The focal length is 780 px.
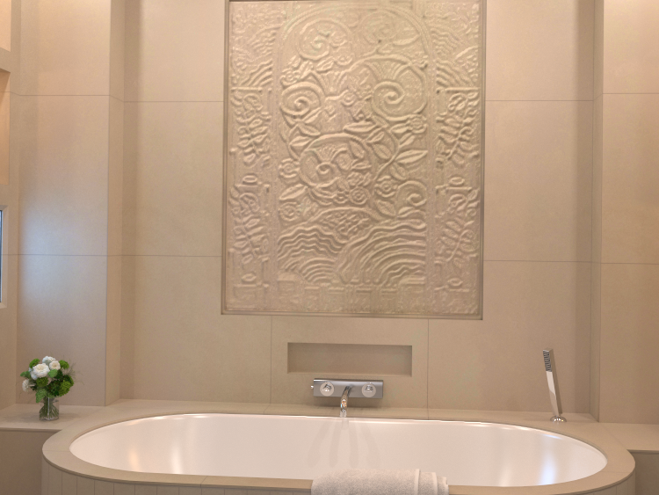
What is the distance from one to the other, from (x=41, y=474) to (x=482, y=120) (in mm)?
2059

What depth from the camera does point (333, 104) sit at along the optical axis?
10.5 feet

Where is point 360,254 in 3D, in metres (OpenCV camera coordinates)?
(0.13, 0.03, 3.19)

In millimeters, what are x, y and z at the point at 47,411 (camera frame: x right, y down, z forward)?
(-1025, 595, 2870)

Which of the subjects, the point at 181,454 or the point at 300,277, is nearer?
the point at 181,454

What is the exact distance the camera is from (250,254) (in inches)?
128

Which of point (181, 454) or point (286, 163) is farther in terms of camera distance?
point (286, 163)

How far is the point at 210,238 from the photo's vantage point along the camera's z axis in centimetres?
323

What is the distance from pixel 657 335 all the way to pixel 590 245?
16.6 inches

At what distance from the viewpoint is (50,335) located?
315 cm

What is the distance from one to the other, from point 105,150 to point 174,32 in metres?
0.58

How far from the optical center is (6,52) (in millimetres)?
3050

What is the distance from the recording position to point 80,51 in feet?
10.3

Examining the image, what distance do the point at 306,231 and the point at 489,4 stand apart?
1.18 meters

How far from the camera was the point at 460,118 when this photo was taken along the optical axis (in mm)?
3144

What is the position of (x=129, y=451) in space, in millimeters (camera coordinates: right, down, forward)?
(-740, 755, 2914)

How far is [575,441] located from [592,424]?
0.73ft

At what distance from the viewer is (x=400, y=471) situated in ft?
7.06

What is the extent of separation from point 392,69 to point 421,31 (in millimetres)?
195

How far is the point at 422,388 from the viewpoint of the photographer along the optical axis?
3.14m
